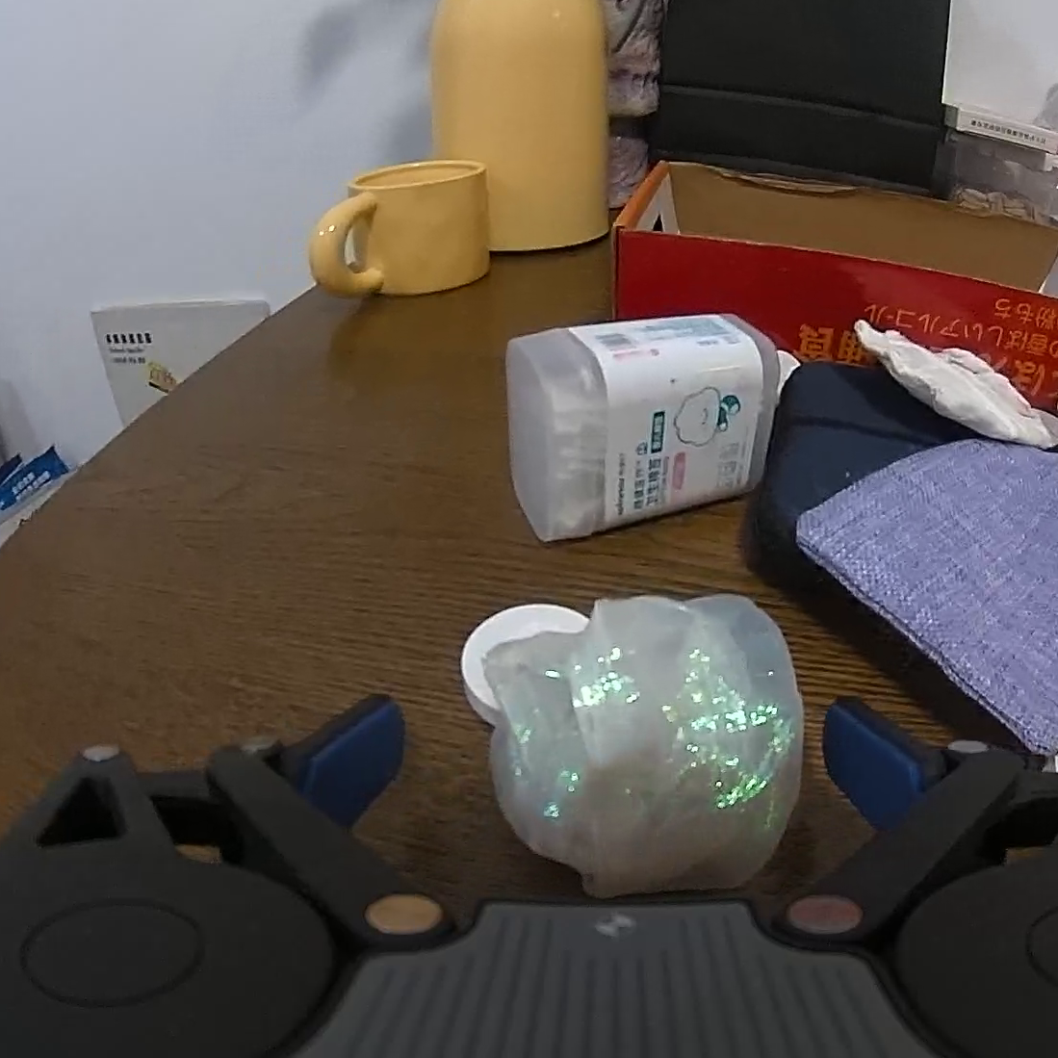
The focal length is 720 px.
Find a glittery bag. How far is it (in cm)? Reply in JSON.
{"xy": [645, 747], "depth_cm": 11.6}
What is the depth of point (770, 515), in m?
0.221
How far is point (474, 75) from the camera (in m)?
0.429
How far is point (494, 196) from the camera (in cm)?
48.0
